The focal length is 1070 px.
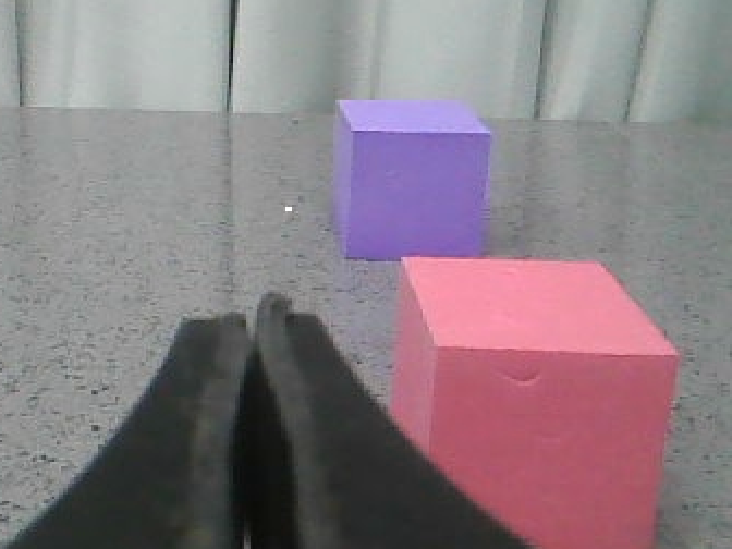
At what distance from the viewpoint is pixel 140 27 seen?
700 millimetres

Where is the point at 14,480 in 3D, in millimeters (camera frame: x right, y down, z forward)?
(-103, 60, 314)

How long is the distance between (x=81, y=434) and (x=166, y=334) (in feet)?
0.251

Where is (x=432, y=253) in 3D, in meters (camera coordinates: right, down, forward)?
(0.030, -0.010, 0.489)

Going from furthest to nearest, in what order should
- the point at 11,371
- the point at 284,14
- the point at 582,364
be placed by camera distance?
the point at 284,14 > the point at 11,371 > the point at 582,364

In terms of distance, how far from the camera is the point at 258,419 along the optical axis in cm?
11.0

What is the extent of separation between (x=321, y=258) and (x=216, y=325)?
0.369m

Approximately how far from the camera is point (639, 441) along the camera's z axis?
0.287 meters

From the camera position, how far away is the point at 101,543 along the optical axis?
0.073 m

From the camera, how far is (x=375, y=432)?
0.307 ft

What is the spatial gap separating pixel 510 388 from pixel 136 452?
0.199m

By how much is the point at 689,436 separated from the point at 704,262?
17.0cm

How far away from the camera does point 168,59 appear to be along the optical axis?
709mm

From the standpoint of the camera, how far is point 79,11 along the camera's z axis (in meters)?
0.691

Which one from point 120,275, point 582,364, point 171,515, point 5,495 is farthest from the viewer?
point 120,275

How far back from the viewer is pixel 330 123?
723 millimetres

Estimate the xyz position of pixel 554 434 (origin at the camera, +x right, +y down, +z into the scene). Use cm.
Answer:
(4.7, 4.0, 28.5)

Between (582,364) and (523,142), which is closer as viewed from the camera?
(582,364)

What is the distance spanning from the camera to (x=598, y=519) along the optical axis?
0.970 ft

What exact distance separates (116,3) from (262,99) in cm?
11.9

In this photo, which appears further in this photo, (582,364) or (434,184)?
(434,184)

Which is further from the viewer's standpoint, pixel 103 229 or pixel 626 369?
pixel 103 229

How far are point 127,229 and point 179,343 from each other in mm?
409
